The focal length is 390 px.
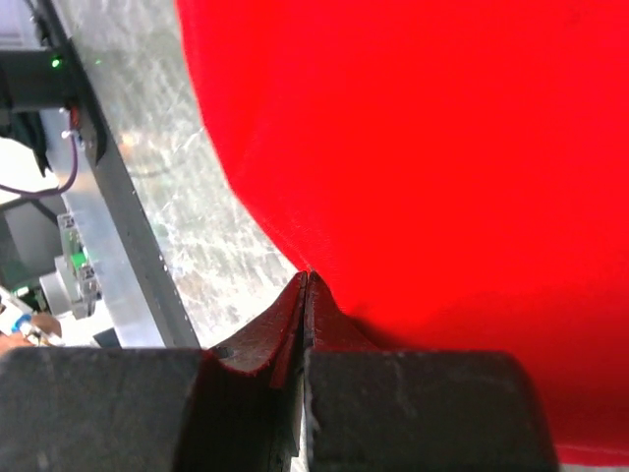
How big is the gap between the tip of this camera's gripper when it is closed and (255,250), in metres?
0.083

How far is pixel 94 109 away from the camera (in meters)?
0.410

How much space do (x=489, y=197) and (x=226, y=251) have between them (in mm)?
188

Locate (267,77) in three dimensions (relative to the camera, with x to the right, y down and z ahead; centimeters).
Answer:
(-2.1, -6.0, 14.8)

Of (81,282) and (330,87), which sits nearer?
(330,87)

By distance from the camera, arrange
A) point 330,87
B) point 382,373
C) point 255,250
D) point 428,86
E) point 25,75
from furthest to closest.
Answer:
point 25,75
point 255,250
point 330,87
point 428,86
point 382,373

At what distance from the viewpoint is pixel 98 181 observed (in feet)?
1.609

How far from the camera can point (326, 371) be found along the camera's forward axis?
33 millimetres

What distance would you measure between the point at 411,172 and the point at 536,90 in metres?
0.040

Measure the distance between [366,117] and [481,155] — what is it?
1.59 inches

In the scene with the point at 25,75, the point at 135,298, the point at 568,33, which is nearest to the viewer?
the point at 568,33

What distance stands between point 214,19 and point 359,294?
4.77 inches

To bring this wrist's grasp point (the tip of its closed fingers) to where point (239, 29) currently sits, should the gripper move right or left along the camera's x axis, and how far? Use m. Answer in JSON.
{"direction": "left", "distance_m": 0.026}

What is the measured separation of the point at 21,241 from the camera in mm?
2002

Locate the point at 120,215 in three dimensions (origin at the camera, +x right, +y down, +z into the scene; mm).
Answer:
(-238, -21, 454)

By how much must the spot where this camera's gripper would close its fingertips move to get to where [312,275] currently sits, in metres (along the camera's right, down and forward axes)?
(0.002, -0.003, -0.009)

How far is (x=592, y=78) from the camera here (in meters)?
0.081

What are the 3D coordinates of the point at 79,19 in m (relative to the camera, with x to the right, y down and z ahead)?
(-0.237, -0.209, 0.374)

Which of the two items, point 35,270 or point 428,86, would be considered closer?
point 428,86

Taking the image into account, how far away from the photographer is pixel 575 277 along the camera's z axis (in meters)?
0.092

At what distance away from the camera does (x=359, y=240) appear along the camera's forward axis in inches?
5.57

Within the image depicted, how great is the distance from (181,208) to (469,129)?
249mm

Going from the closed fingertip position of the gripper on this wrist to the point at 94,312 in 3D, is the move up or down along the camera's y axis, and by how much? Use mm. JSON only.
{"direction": "down", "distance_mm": 207}

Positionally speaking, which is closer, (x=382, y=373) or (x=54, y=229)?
(x=382, y=373)

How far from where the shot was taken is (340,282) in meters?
0.145

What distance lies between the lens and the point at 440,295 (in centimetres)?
12.3

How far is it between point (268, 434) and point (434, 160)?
8.4cm
